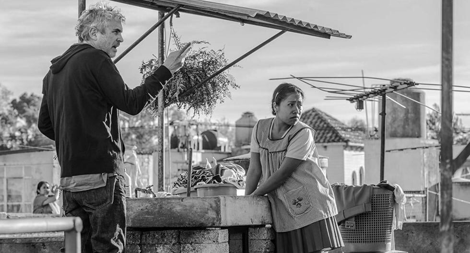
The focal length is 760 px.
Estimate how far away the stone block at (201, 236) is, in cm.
518.4
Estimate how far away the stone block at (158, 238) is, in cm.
526.2
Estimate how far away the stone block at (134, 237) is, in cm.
530.1
